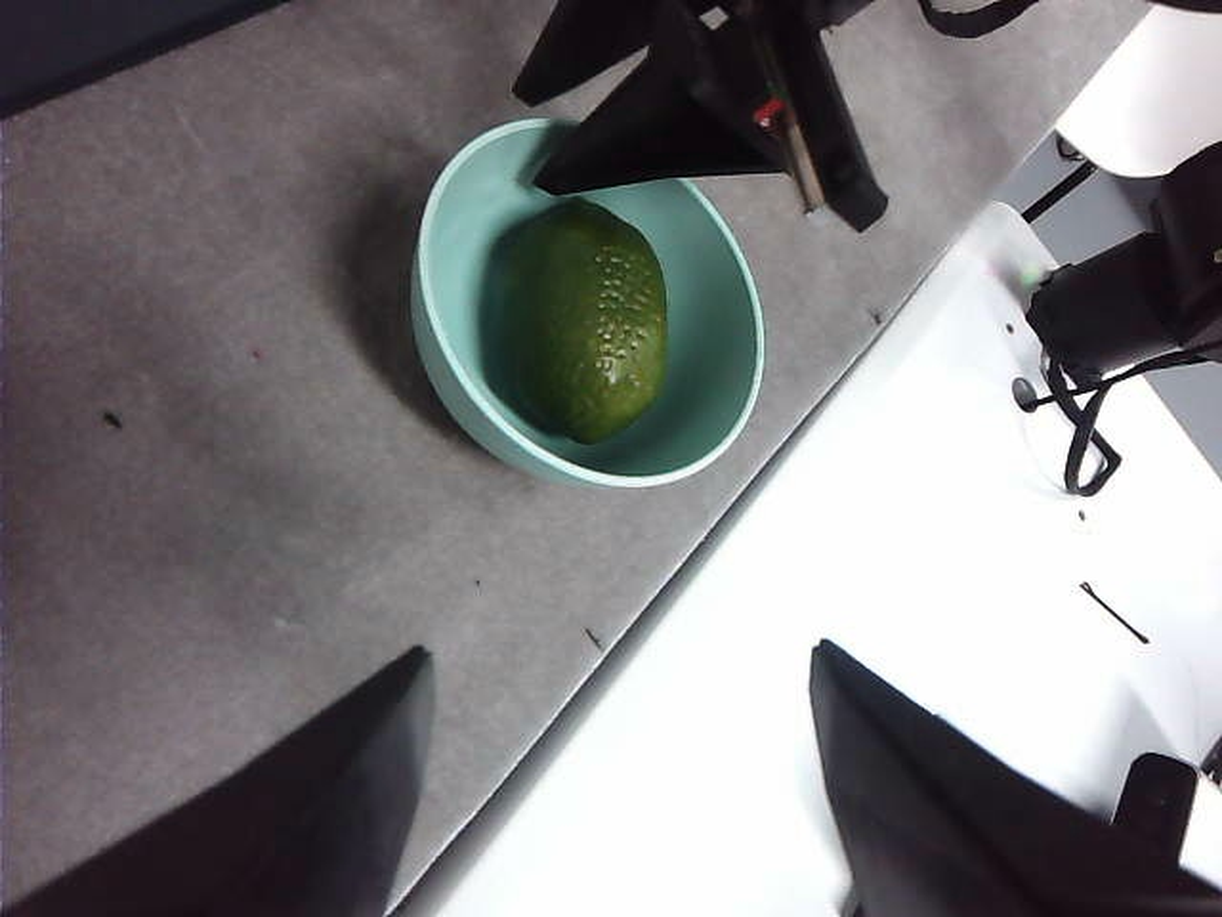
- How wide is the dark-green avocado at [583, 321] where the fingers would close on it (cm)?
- 5.1 centimeters.
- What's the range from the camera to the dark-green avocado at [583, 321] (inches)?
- 10.4 inches.
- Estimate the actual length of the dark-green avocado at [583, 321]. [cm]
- 8.0 centimeters.
